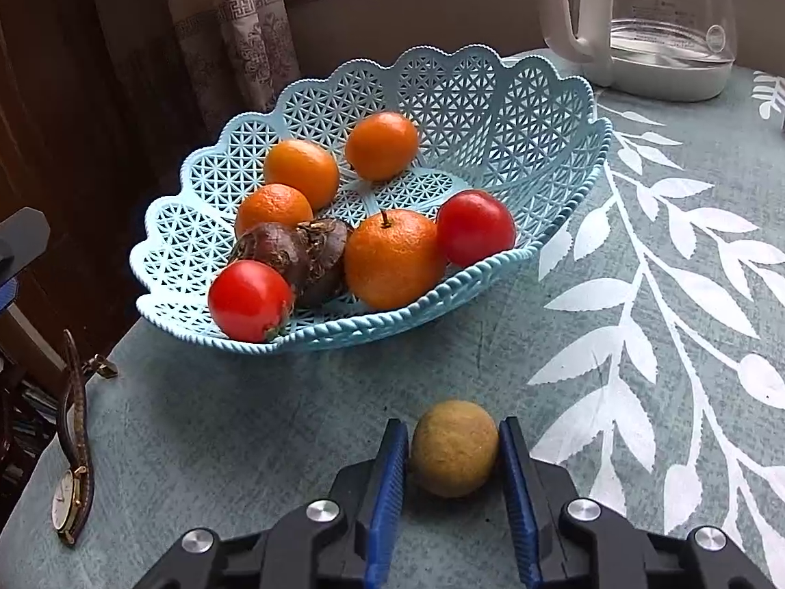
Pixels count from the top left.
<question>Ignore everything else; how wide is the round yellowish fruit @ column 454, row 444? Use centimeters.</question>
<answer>2.3</answer>
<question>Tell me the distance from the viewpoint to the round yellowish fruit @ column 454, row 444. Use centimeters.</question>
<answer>10.8</answer>
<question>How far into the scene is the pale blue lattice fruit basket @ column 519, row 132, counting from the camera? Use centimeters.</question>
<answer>20.0</answer>
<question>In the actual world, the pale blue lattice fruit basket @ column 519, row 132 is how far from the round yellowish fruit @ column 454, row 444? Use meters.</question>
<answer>0.162</answer>
